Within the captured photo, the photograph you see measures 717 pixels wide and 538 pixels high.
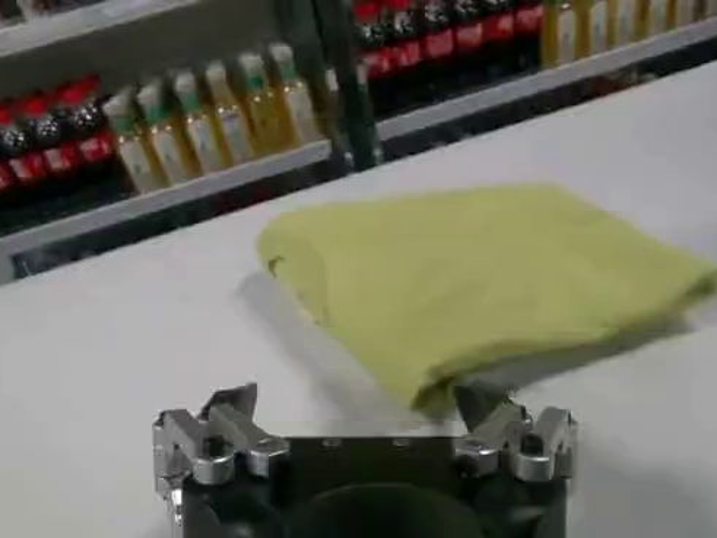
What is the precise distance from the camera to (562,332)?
260mm

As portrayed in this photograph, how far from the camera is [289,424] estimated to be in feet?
0.816

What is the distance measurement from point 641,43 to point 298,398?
1268 mm

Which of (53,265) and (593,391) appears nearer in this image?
(593,391)

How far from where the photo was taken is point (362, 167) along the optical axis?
39.69 inches

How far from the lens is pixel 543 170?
47.4 centimetres

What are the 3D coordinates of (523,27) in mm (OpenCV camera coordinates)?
(363, -535, 1093)

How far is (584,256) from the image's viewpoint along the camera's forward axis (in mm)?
317

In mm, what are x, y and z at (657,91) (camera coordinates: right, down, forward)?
(368, -219, 617)

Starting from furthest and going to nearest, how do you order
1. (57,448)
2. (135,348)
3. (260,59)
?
(260,59)
(135,348)
(57,448)

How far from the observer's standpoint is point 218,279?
41.8cm

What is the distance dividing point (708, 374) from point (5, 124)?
1156 mm

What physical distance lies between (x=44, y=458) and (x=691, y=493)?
312 millimetres

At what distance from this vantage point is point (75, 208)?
3.255 feet

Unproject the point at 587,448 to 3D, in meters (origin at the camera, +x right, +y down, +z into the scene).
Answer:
(0.094, 0.074, 0.203)

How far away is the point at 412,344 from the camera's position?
0.272m

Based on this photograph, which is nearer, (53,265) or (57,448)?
(57,448)

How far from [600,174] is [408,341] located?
0.281 metres

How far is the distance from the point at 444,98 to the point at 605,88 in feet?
1.767

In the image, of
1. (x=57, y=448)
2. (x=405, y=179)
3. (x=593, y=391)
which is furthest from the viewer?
(x=405, y=179)

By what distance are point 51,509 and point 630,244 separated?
1.197 ft

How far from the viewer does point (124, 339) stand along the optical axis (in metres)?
0.360

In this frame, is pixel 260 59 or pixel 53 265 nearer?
pixel 260 59
